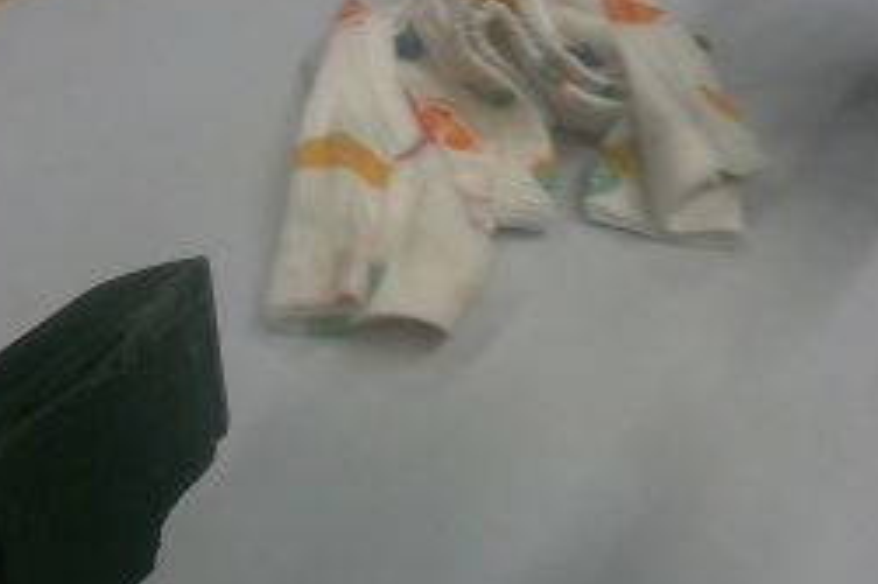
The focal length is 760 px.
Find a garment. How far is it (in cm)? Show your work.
Pixel: (515, 54)
Opposite edges: (292, 189), (716, 83)
Size in pixels = sqrt((716 - 292)^2 + (189 - 83)^2) = 437 px
Real size ≈ 14.8 cm
Distance = focal length * real size / size in pixels = 760 * 14.8 / 437 = 25.7 cm
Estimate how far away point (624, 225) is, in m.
0.250
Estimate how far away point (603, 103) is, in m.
0.250
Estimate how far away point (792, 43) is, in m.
0.333
